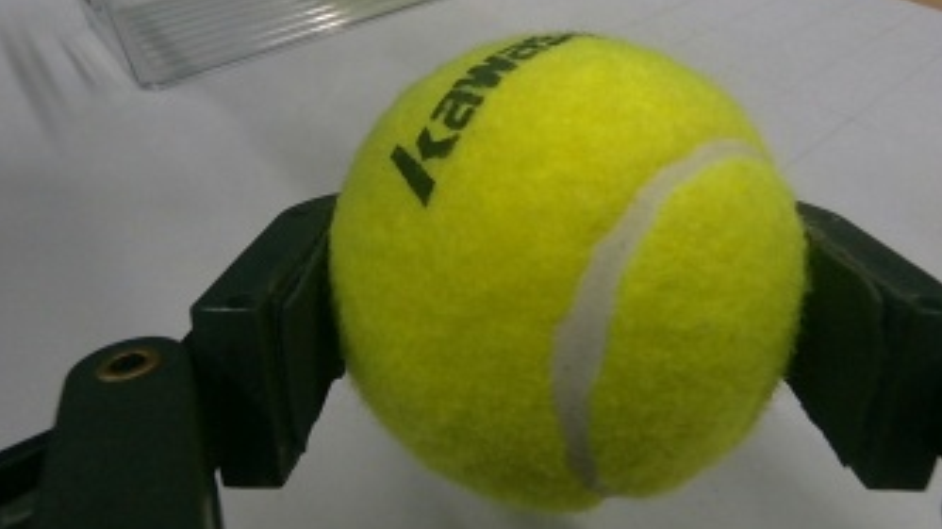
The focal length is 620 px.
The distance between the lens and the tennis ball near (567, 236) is 5.3 cm.
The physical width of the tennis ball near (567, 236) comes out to 5.0 cm.
